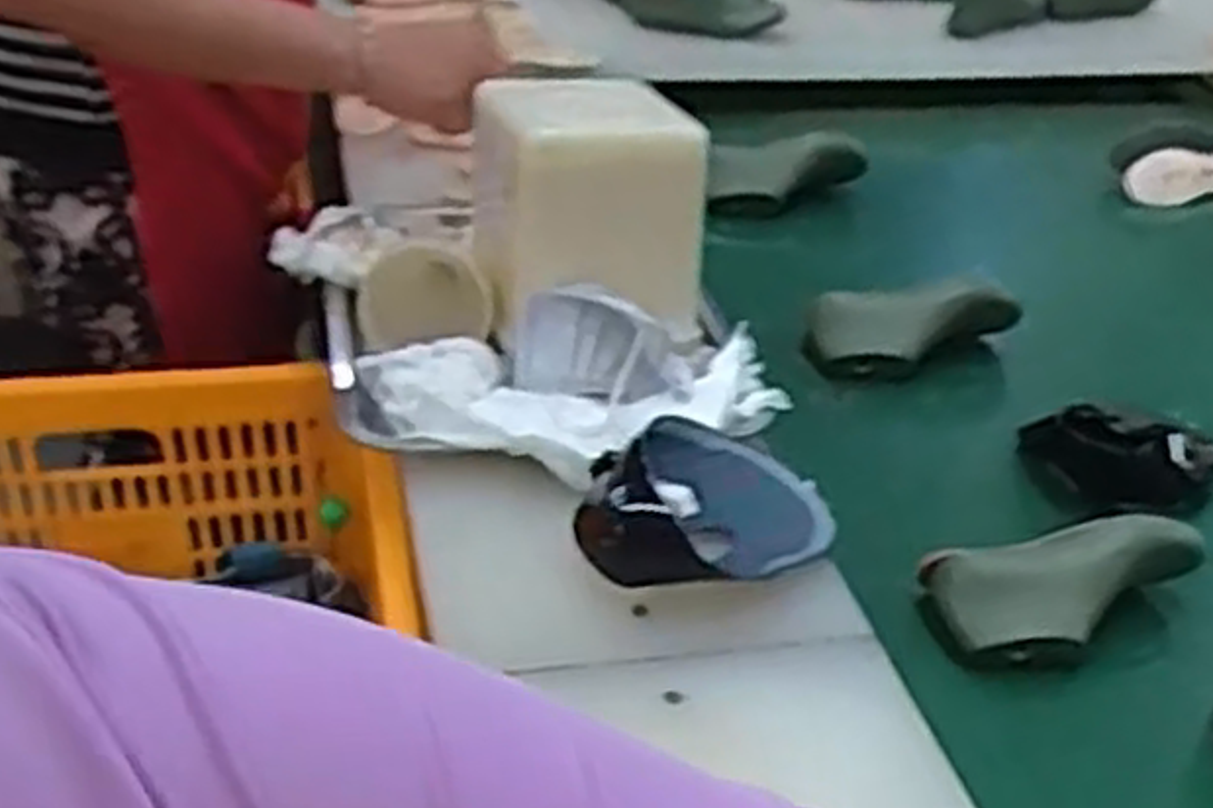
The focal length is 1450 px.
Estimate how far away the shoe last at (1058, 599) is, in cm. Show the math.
Endpoints: (921, 612), (1203, 557)
Actual size ~ 18.4 cm
Size in pixels = sqrt((1203 - 921)**2 + (612 - 557)**2) = 287 px
Distance = focal length * actual size / size in pixels = 1450 * 18.4 / 287 = 93.0 cm
